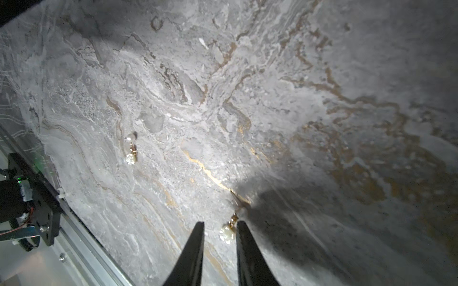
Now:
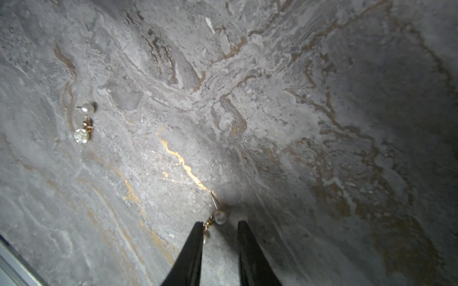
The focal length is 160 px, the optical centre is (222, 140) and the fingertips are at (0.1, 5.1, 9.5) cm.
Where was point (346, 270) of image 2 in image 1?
[395, 263]
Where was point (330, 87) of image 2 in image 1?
[329, 62]
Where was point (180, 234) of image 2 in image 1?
[212, 231]
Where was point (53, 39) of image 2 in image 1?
[105, 93]
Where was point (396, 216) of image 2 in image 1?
[454, 193]
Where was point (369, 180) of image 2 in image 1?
[402, 154]
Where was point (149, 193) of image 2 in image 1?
[182, 197]
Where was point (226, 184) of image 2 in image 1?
[242, 181]
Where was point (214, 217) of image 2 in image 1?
[236, 213]
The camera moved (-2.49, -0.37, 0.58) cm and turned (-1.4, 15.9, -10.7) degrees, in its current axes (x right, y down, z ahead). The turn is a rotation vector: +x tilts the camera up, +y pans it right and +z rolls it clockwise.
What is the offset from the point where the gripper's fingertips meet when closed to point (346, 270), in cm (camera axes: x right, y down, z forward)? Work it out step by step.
Match in image 1: (395, 263)
Lens distortion: small
Corrected for the turn = (395, 263) rotated by (1.4, -15.9, 10.7) degrees = (299, 255)
Shift in x = 299 − 346 = -47 px
Pixels from centre = 299 − 222 = 77 px
Depth = (focal length × move right − pixels from centre × move ahead) / shift = (160 × (-2.49) − 77 × 0.58) / (-47) = (-398.4 − 44.66) / (-47) = -443.06 / (-47) = 9.4 cm
Right of the camera ≈ 7.4 cm
Down from the camera ≈ 7.2 cm
From the fingertips = (right, down, depth) − fingertips = (7.4, 7.2, 9.4) − (0.1, 5.1, 9.5) = (7.3, 2.1, -0.1) cm
Between the fingers? no
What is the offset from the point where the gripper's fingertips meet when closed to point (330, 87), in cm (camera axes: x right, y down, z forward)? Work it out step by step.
Match in image 1: (329, 62)
Lens distortion: small
Corrected for the turn = (329, 62) rotated by (1.4, -15.9, 10.7) degrees = (285, 83)
Shift in x = 285 − 330 = -45 px
Pixels from centre = 285 − 222 = 63 px
Depth = (focal length × move right − pixels from centre × move ahead) / shift = (160 × (-2.49) − 63 × 0.58) / (-45) = (-398.4 − 36.54) / (-45) = -434.94 / (-45) = 9.7 cm
Right of the camera ≈ 6.6 cm
Down from the camera ≈ -3.0 cm
From the fingertips = (right, down, depth) − fingertips = (6.6, -3.0, 9.7) − (0.1, 5.1, 9.5) = (6.5, -8.1, 0.2) cm
Between the fingers? no
